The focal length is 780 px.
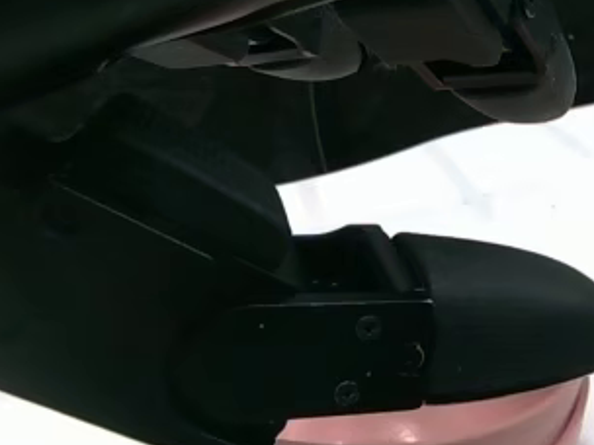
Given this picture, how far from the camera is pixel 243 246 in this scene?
0.348ft

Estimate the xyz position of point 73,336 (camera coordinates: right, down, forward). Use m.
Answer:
(-0.026, 0.013, 0.100)

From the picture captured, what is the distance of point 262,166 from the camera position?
2.917 feet

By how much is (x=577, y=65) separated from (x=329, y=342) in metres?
0.821

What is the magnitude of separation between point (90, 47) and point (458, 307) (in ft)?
0.227

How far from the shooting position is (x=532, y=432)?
0.572 feet

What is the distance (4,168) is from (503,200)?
1.312ft

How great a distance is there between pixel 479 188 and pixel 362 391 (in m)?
0.383

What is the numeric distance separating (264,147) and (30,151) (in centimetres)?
79.3

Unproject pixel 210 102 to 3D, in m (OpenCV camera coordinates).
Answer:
(-0.091, -0.131, 0.854)

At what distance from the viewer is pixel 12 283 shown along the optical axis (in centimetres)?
9.5

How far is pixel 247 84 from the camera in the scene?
0.854 m

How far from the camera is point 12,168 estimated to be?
0.090 meters

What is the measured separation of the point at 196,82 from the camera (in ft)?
2.782

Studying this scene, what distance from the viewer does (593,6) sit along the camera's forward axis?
2.684 ft

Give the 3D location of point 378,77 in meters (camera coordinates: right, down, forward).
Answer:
(0.091, -0.163, 0.858)

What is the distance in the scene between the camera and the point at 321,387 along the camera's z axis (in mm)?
113

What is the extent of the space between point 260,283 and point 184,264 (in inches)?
0.45
